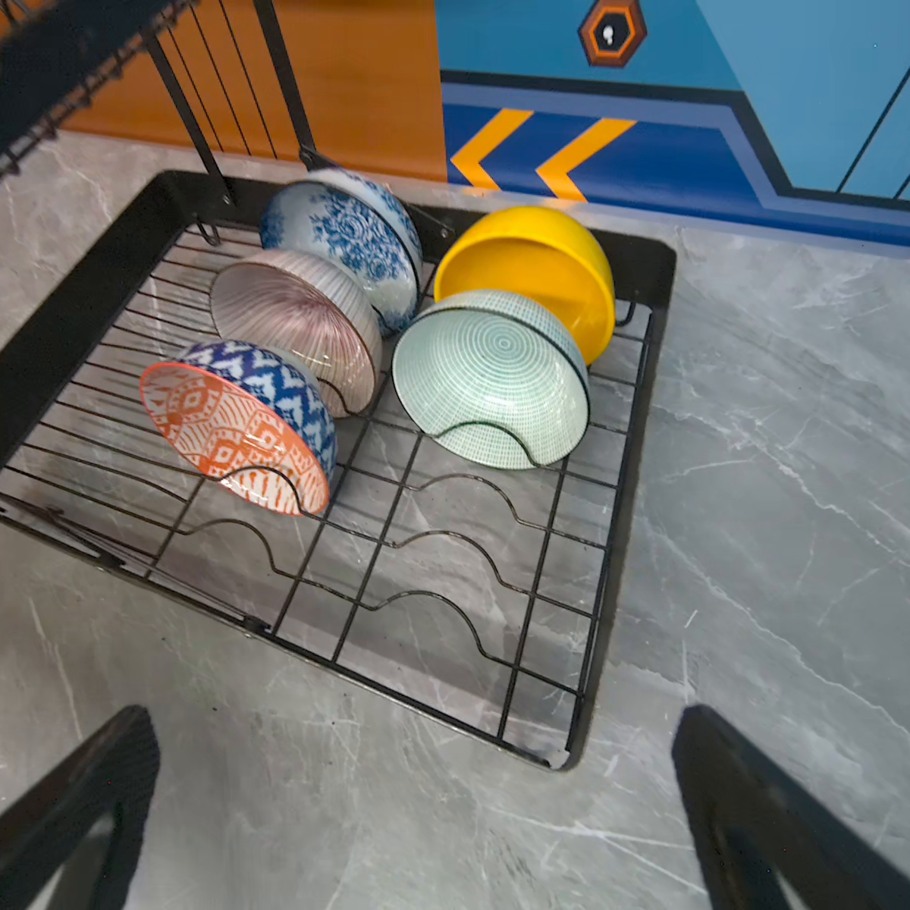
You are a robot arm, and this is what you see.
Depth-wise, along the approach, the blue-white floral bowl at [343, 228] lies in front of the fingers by 35 cm.
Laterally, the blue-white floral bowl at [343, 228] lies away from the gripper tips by 5 cm to the left.
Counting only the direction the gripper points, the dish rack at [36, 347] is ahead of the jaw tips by 30 cm.
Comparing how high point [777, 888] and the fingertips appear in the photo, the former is lower.
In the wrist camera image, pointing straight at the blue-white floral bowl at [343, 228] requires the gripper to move up.
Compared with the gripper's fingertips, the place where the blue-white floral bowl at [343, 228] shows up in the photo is higher.
